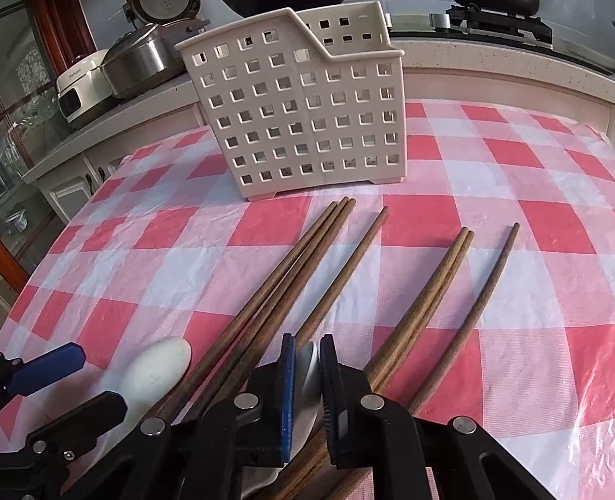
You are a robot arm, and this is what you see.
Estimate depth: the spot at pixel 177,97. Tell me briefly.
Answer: The camera is 43.1 cm from the spot at pixel 177,97.
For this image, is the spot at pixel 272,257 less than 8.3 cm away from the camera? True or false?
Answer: false
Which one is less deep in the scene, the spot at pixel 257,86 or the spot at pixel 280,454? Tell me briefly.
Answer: Pretty sure it's the spot at pixel 280,454.
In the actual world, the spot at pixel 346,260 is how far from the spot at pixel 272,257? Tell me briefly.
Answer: Roughly 5.1 cm.
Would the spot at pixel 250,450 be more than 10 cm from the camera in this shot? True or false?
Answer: false
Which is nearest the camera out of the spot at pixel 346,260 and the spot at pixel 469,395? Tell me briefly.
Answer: The spot at pixel 469,395 is in front.
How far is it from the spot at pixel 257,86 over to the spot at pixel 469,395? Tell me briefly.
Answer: I'd say 22.2 cm.
